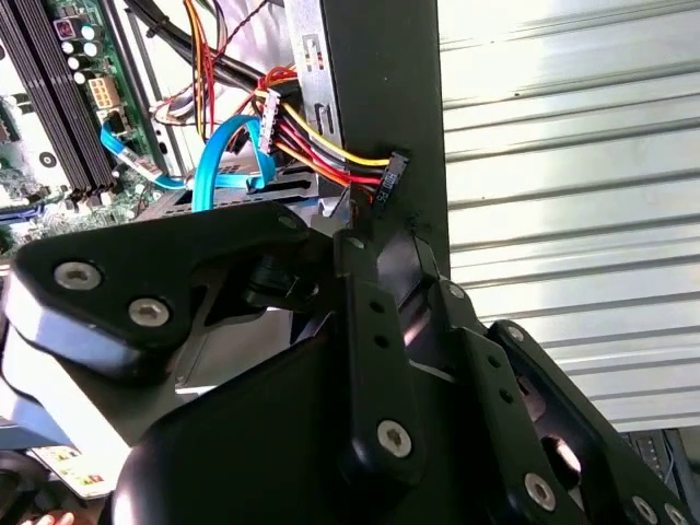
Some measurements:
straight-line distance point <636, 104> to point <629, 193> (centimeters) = 6.9
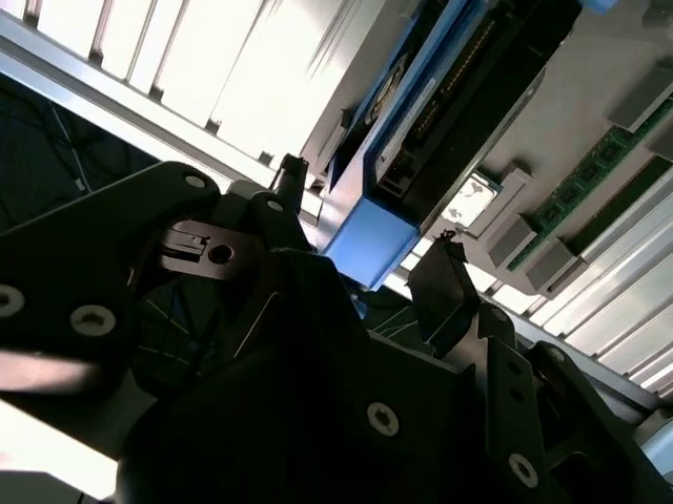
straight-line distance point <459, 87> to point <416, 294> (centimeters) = 7.2
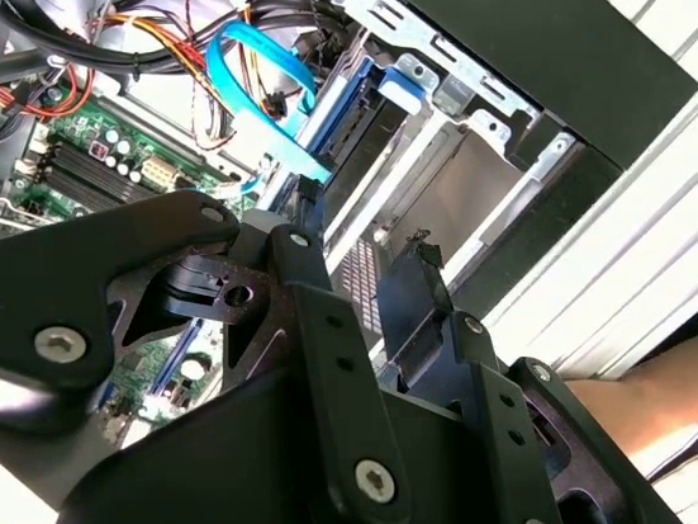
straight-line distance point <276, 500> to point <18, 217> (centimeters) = 36.8
